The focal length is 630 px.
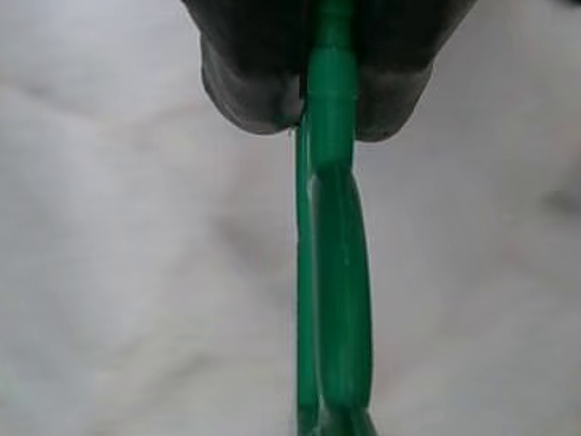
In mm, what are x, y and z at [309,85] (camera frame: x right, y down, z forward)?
(2, -14, 68)

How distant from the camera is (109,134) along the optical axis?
1.977ft

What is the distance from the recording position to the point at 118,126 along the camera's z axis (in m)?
0.601

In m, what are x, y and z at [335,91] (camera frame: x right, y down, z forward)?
(0.005, -0.013, 0.067)

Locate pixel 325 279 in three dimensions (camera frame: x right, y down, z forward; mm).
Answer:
(3, 6, 62)

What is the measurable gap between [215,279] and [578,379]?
43.3 cm

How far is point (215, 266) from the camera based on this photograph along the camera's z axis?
0.633m

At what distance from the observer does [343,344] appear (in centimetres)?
6.2

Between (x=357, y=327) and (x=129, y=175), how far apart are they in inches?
22.63

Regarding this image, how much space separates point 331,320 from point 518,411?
744 mm

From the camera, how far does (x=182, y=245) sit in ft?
2.058

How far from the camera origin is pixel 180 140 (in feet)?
1.988

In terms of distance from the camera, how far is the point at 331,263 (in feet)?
0.205

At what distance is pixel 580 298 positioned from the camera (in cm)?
71.3

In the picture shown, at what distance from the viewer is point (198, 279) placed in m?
0.635
